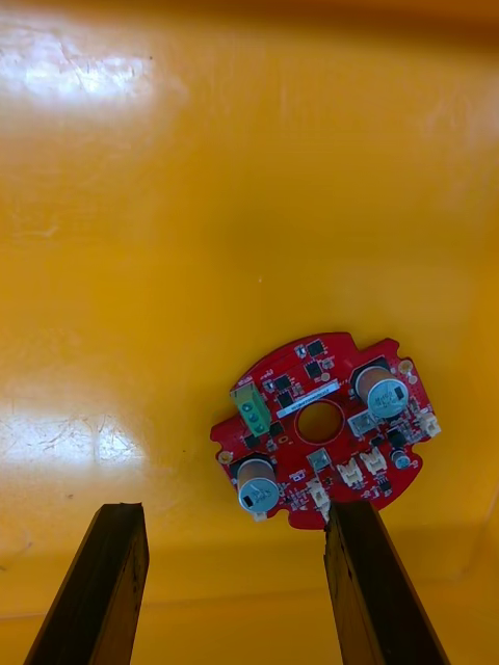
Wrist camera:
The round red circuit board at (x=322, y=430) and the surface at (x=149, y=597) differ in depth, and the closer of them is the round red circuit board at (x=322, y=430).
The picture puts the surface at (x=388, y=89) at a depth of 13.3cm.
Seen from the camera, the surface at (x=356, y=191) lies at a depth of 14.4cm.
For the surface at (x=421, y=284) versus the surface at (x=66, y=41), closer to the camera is the surface at (x=66, y=41).
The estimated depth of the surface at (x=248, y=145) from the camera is 13.4cm.
